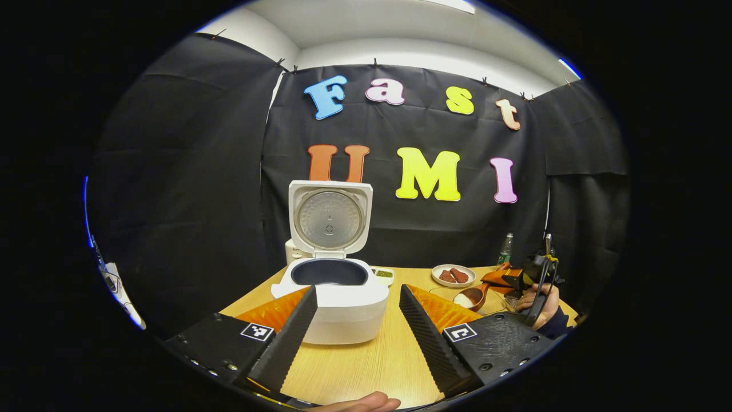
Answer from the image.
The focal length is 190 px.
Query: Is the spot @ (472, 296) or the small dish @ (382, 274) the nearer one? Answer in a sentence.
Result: The spot @ (472, 296) is closer.
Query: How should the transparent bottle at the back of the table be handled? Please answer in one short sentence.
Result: It should be grasped gently around its body and kept upright.
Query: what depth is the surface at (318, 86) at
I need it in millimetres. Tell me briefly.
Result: 818 mm from the camera.
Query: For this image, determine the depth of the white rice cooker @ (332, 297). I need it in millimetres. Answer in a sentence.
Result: The white rice cooker @ (332, 297) sits about 274 mm away.
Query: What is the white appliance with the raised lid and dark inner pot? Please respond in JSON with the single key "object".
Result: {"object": "rice cooker"}
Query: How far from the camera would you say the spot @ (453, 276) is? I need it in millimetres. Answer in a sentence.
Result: The depth is 655 mm.
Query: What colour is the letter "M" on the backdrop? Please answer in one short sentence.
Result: The letter "M" is yellow.
